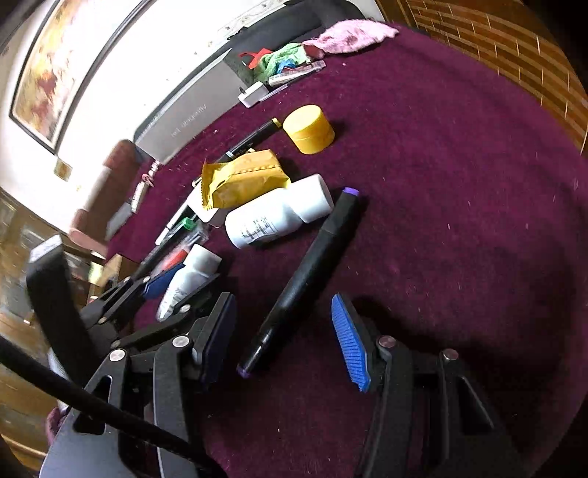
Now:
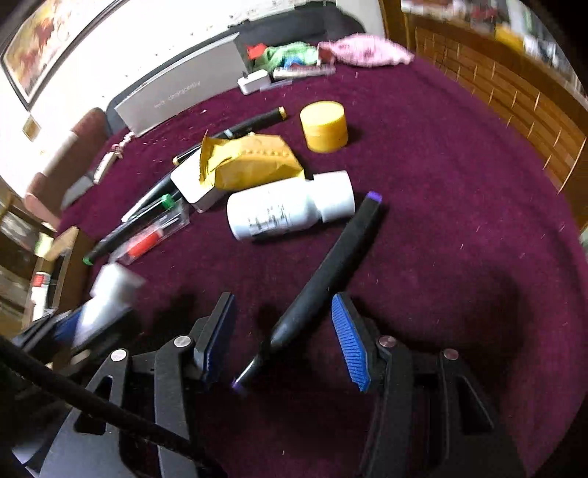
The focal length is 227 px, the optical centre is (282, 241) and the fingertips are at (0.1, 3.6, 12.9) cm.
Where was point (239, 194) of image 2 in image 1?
[234, 212]
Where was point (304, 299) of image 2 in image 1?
[287, 296]
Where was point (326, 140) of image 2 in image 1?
[311, 142]
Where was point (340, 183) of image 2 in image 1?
[312, 187]
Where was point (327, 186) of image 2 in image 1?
[301, 192]
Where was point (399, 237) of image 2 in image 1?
[380, 226]
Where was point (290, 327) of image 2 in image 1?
[278, 322]
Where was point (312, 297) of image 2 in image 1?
[293, 293]
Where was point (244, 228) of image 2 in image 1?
[240, 240]
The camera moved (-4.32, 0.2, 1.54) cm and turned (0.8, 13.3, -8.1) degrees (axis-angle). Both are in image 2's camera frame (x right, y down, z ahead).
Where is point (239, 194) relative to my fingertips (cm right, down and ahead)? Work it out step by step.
Match in image 1: (234, 212)
Lens distortion: small
With the camera's turn undone = (234, 212) rotated by (-0.8, -13.3, 8.1) degrees = (180, 202)
Shift in x = 180 - 239 = -59 px
Pixels from centre = 180 - 282 = -102 px
Depth = (focal length * move right - pixels from centre * move ahead) / shift = (227 * (-4.32) - (-102) * 1.54) / (-59) = (-980.64 - (-157.08)) / (-59) = -823.56 / (-59) = 14.0 cm
Right of the camera: about -2.8 cm
Down from the camera: about -3.0 cm
Offset = (right, down, depth) - fingertips = (-2.8, -3.0, 14.0) - (0.1, 3.6, 12.9) = (-2.9, -6.6, 1.1) cm
Between the fingers? no
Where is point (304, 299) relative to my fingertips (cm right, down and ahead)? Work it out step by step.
Match in image 1: (287, 296)
Lens distortion: small
With the camera's turn undone = (287, 296) rotated by (-0.8, -13.3, 8.1) degrees = (225, 297)
Shift in x = 225 - 304 = -79 px
Pixels from centre = 225 - 282 = -57 px
Depth = (focal length * move right - pixels from centre * move ahead) / shift = (227 * (-4.32) - (-57) * 1.54) / (-79) = (-980.64 - (-87.78)) / (-79) = -892.86 / (-79) = 11.3 cm
Right of the camera = (x - centre x) * depth / focal length = (304 - 282) * 11.3 / 227 = 1.1 cm
Down from the camera = (y - centre y) * depth / focal length = (299 - 241) * 11.3 / 227 = 2.9 cm
Offset = (right, down, depth) - fingertips = (1.1, 2.9, 11.3) - (0.1, 3.6, 12.9) = (1.0, -0.7, -1.6) cm
Between the fingers? maybe
